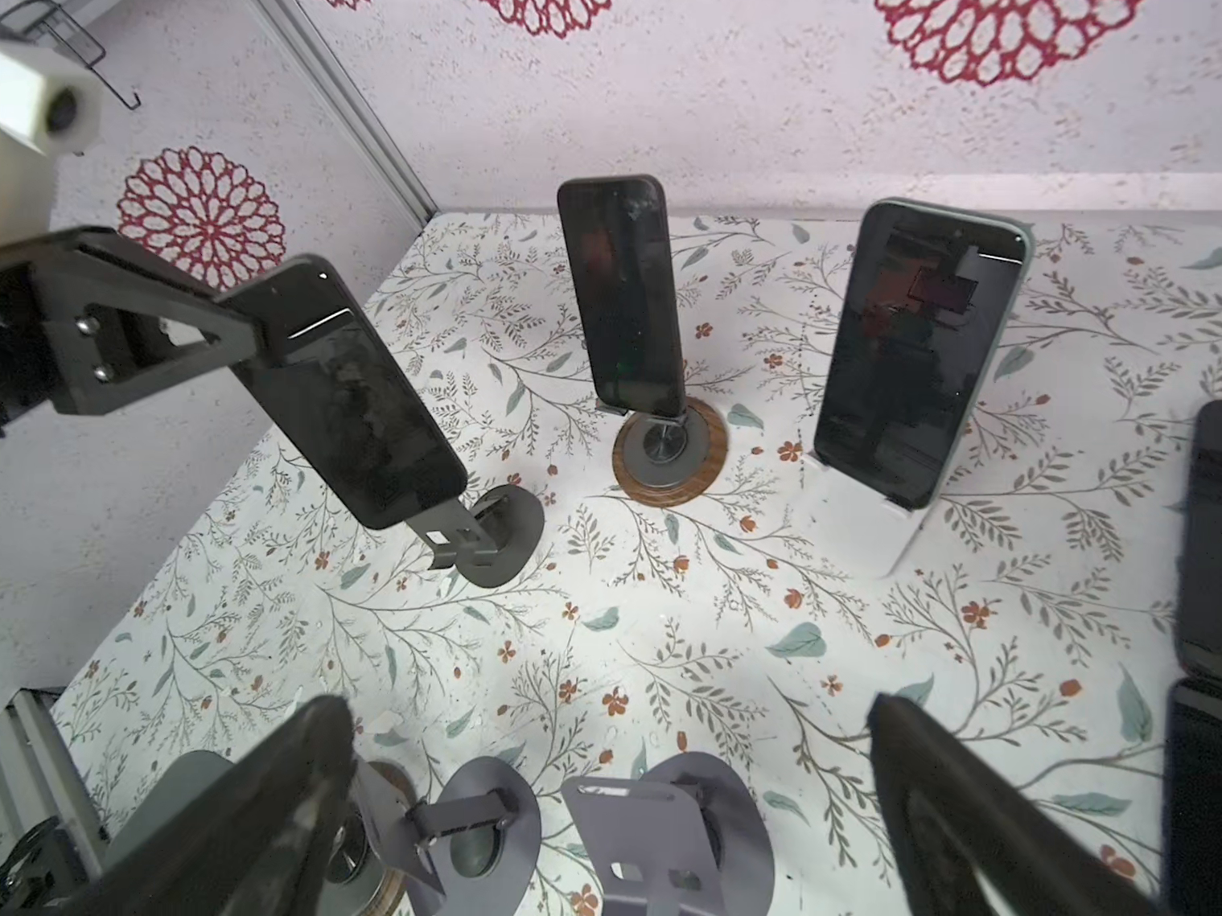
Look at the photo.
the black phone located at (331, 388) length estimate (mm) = 143
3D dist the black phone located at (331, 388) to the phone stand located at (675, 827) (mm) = 250
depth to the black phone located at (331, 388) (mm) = 281
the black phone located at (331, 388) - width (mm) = 73
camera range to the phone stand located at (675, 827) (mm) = 217
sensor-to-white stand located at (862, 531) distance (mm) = 338
